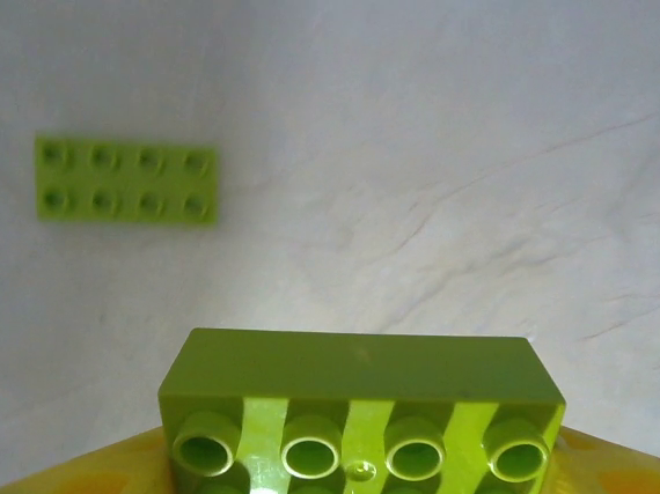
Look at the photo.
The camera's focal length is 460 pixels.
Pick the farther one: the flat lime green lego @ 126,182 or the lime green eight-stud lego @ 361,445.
the flat lime green lego

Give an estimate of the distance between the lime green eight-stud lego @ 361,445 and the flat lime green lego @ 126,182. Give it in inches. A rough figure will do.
6 inches

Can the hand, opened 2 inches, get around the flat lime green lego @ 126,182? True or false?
true

